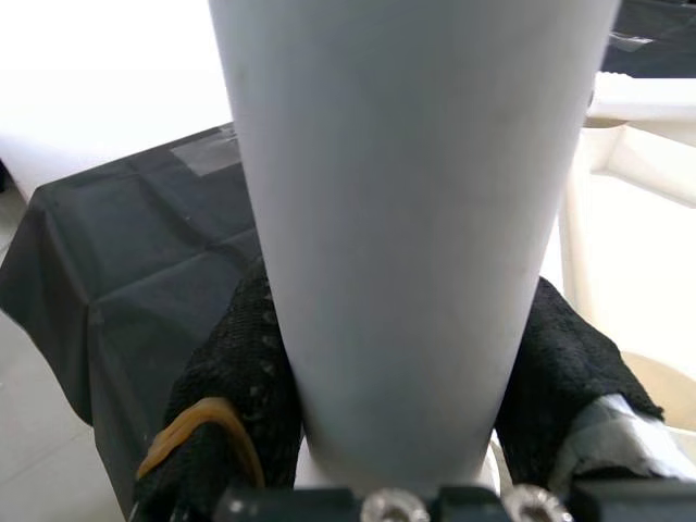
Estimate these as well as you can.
> Which is nearer to the camera, would you say: the point at (663, 320) or the point at (611, 95)? Use a full sentence.
Between the point at (663, 320) and the point at (611, 95), the lens is nearest to the point at (663, 320).
> How far into the scene is the point at (251, 84), counting from the camera? Use a full sentence.
In camera coordinates, the point at (251, 84) has a depth of 51 mm.
> Camera-wise, the point at (207, 161) or the point at (588, 154), which is closer? Use a full sentence.
Comparing how far the point at (207, 161) and the point at (588, 154) are from the camera, the nearer is the point at (588, 154).
> Give me the direct distance from the point at (682, 237) to the point at (611, 95). Use a full sentence.
The segment joining the point at (682, 237) and the point at (611, 95) has a length of 111 mm.
> If I drew a straight line from the point at (663, 320) to the point at (588, 154), how long would it be? Use a full sentence.
The real-world distance between the point at (663, 320) and the point at (588, 154) is approximately 137 mm.
> Depth estimate for the point at (682, 237), please. Use a full sentence.
In this image, the depth of the point at (682, 237) is roughly 255 mm.
